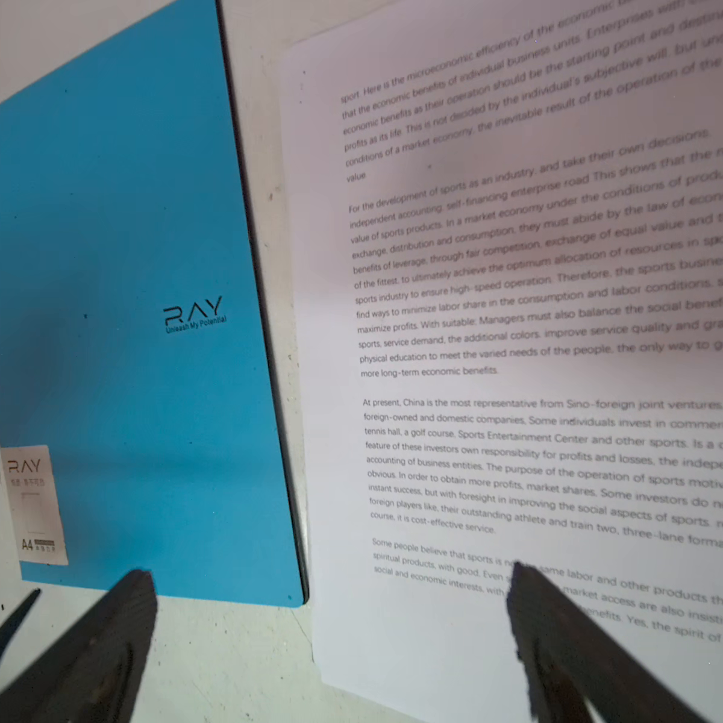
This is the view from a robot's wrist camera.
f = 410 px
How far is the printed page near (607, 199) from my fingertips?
154 millimetres
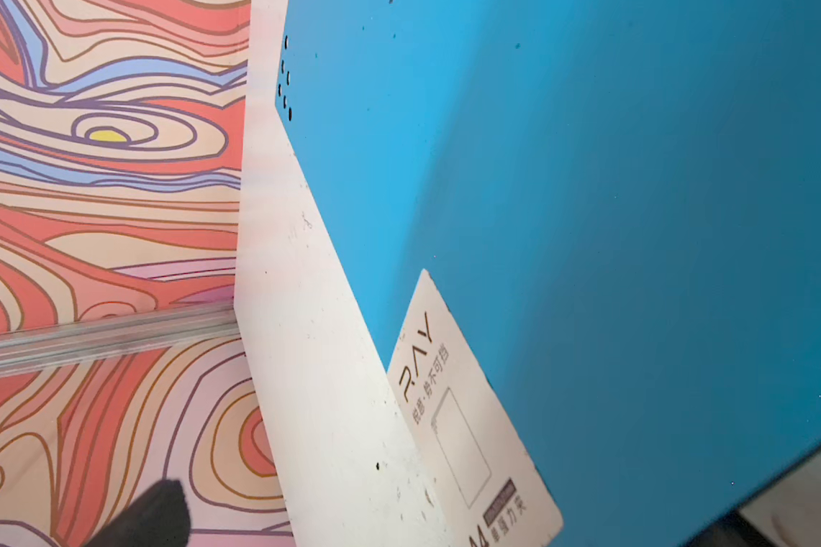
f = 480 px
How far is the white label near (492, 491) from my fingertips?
53 millimetres
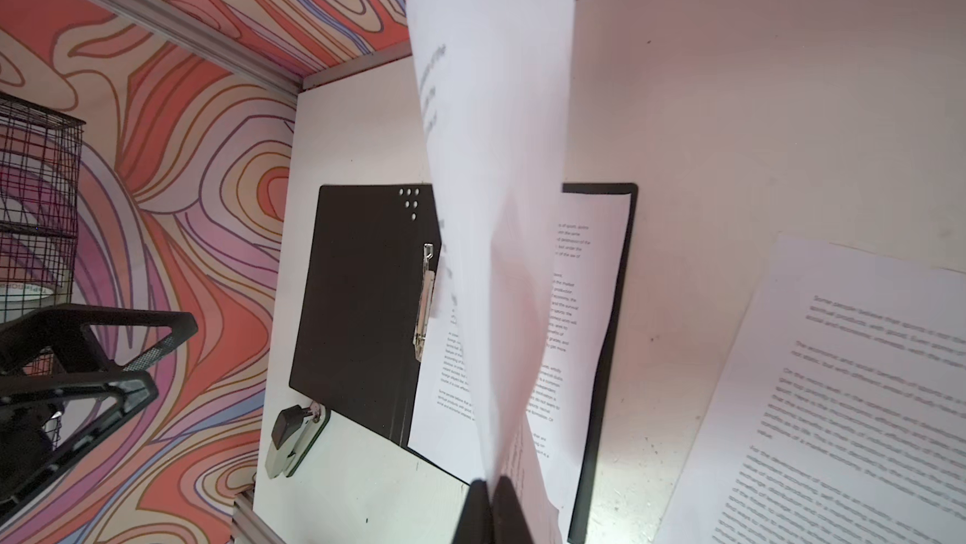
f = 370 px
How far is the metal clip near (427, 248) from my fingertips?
377 millimetres
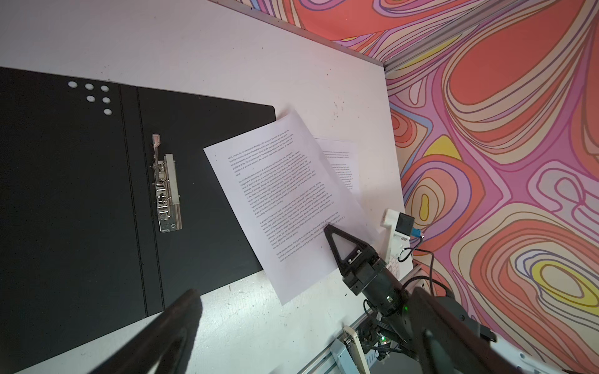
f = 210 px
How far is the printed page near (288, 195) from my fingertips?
348 millimetres
